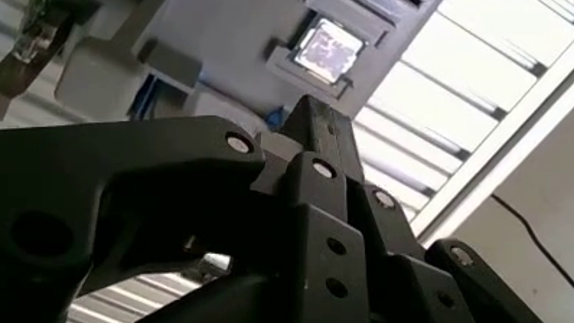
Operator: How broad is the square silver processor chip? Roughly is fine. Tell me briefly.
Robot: 0.04 m
